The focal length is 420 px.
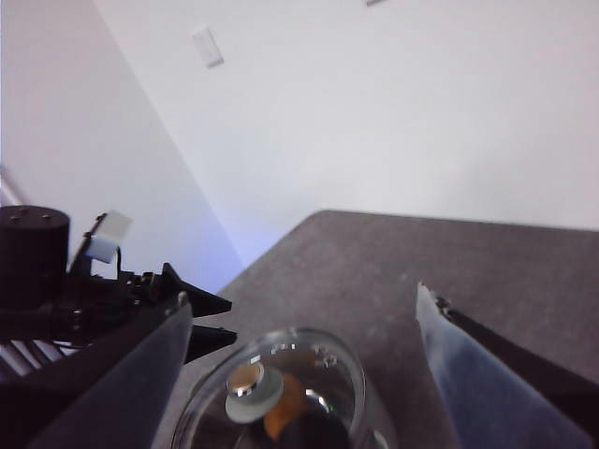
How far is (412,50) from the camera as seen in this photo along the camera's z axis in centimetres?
76.5

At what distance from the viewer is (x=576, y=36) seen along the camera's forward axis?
1.923 ft

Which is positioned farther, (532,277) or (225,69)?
(225,69)

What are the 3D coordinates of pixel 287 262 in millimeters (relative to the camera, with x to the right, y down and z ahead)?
(-46, 93, 1003)

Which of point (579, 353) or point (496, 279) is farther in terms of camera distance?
point (496, 279)

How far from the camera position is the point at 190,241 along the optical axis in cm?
165.3

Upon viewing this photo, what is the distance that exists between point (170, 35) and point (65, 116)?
1.442 feet

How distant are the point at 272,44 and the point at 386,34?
315 mm

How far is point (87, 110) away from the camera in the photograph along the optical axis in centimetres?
138.7

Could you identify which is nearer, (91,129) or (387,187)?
(387,187)

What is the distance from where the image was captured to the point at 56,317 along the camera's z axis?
32.9 centimetres

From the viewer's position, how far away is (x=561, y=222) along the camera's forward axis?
74.9cm

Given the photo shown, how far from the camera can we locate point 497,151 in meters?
0.758

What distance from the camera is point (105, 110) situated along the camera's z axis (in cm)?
141.9

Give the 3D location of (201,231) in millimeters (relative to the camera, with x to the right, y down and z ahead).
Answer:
(-418, 33, 1673)

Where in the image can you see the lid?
[282,393]

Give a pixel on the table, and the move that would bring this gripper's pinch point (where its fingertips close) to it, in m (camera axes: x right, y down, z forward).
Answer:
[411, 261], offset (0.205, 0.049, 0.694)

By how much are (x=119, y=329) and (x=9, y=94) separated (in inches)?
58.22

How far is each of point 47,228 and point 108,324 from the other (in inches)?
3.44
